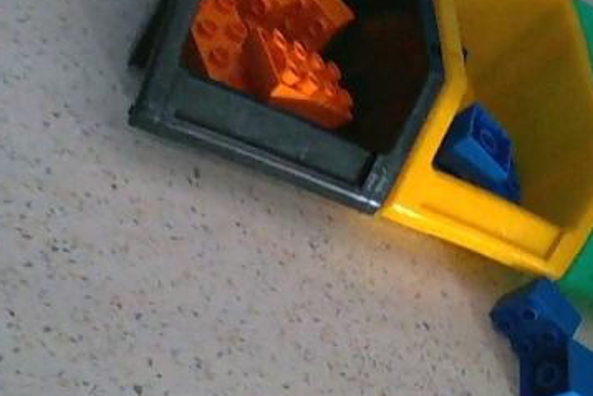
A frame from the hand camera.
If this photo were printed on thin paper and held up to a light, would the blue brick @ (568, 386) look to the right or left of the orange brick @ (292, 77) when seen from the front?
Right.

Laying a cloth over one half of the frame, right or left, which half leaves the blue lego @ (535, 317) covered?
Right.

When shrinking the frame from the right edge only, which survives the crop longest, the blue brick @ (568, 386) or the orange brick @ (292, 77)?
The orange brick.

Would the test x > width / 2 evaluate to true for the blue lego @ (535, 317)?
Yes.

